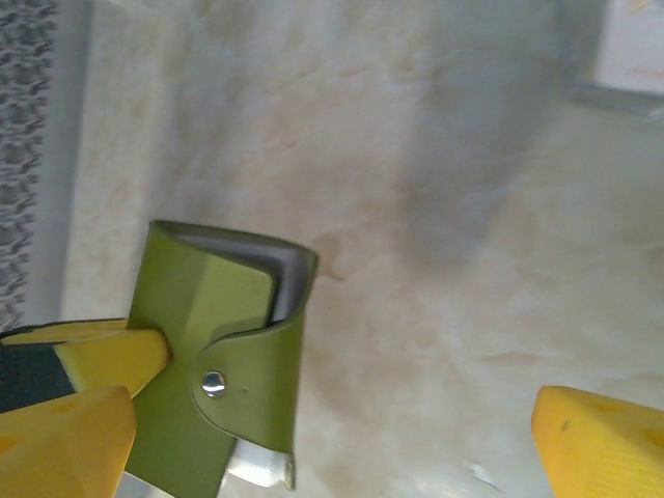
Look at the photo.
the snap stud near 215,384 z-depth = 0.160 metres
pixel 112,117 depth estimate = 0.501 metres
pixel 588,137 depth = 0.142 metres
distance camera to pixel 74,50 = 0.643 metres
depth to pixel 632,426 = 0.070 metres
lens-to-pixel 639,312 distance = 0.128 metres
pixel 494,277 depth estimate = 0.161 metres
